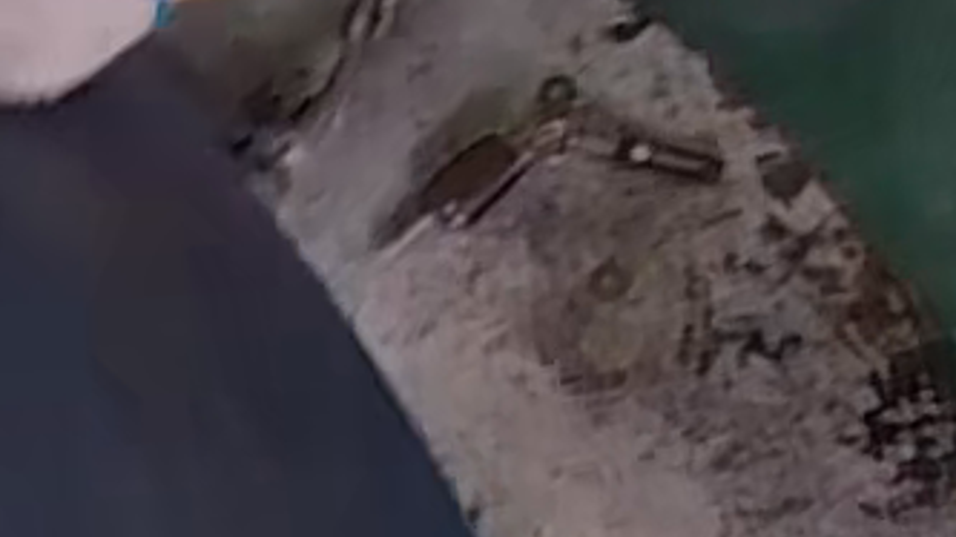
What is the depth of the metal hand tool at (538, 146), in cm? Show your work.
Edges: (378, 238), (724, 165)
Actual span across the line of sight: about 22.4 cm
Apparent span = sqrt((724 - 378)^2 + (238 - 165)^2) = 354 px
Focal length: about 1780 px
Distance from the camera = focal length * actual span / apparent span = 1780 * 22.4 / 354 = 112.6 cm
